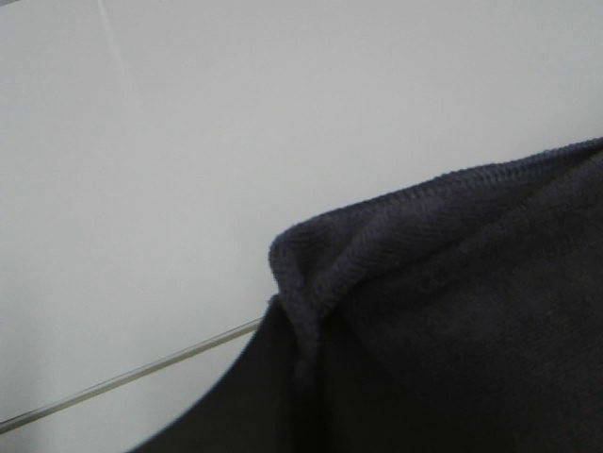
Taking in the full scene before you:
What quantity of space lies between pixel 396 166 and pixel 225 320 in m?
0.145

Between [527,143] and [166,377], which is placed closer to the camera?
[166,377]

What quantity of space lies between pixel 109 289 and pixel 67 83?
0.881 feet

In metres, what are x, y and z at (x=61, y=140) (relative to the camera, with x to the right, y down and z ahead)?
(-0.195, -0.054, 0.384)

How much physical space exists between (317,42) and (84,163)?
0.743 ft

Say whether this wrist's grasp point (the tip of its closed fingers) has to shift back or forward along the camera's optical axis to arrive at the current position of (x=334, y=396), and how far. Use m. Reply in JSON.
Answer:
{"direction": "back", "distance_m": 0.048}

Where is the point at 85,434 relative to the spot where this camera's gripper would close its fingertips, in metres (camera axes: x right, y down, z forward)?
(-0.099, 0.074, 0.096)

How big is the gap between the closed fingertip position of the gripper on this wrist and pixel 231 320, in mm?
133

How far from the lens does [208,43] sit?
18.10 inches

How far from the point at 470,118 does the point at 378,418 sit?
0.962ft

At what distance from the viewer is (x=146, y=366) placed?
0.772 ft

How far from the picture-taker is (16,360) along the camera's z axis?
248mm

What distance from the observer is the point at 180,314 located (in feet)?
0.829

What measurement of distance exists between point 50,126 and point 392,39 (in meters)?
0.305

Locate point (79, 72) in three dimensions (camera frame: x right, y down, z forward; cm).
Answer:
(-21.6, -13.1, 46.2)

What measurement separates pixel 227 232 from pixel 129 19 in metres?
0.365

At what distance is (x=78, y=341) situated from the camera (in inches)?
9.86

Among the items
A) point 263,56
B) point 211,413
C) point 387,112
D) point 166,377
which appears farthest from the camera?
point 263,56

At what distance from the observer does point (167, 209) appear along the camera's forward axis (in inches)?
12.17

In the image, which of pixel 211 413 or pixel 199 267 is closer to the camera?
pixel 211 413

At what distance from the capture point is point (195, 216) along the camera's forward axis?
0.302 metres

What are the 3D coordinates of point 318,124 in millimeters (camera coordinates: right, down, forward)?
(14, -61, 345)

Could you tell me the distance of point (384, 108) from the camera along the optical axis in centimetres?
34.6

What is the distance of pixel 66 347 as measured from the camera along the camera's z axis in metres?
0.249

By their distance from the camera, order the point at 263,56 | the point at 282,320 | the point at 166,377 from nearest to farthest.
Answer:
the point at 282,320, the point at 166,377, the point at 263,56

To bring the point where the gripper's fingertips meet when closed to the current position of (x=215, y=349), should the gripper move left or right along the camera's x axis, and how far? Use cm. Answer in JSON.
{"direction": "left", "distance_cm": 4.3}
